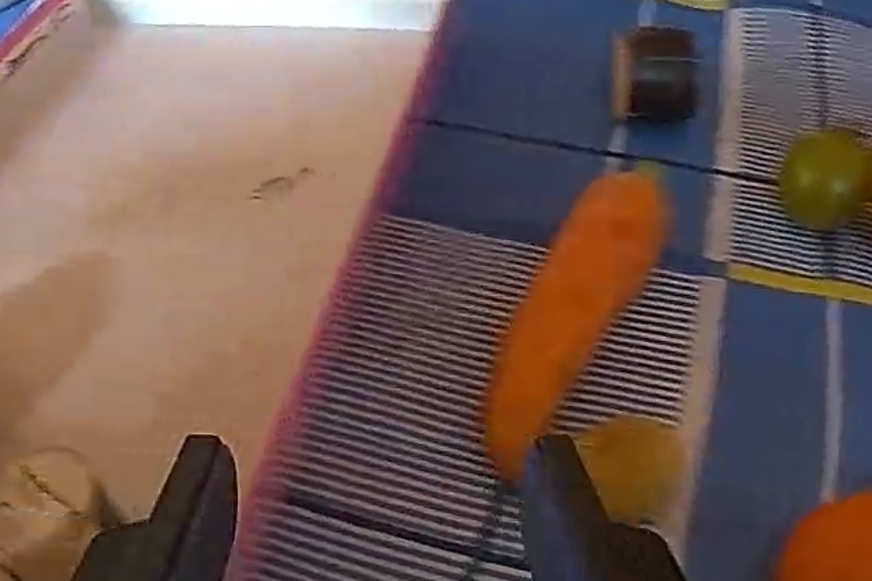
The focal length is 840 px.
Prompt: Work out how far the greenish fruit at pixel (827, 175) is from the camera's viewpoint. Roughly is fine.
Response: Roughly 9 inches

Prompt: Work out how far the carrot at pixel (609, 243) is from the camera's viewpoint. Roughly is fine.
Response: Roughly 8 inches

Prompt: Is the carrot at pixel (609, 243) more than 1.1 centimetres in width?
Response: Yes

